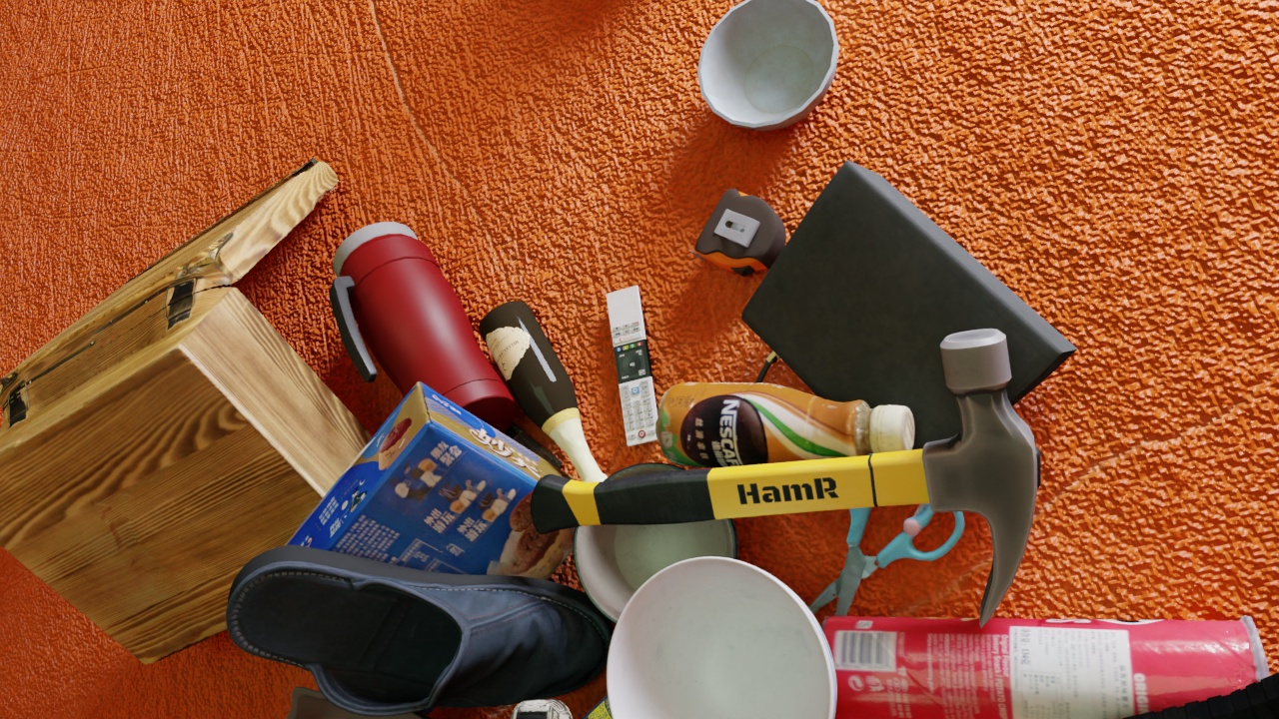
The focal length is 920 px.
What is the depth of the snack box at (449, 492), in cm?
67.2
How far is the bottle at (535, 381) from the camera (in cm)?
71.7
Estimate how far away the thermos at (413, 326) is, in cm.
74.4
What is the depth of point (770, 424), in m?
0.58
